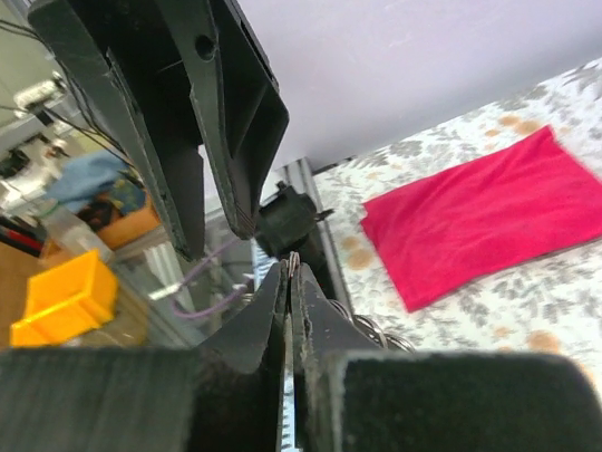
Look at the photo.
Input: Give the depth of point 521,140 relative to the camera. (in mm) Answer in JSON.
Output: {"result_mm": 688}
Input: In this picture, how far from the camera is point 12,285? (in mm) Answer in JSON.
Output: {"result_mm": 2125}
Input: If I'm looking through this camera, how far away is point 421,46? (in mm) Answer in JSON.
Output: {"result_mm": 783}
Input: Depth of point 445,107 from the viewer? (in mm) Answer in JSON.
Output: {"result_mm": 862}
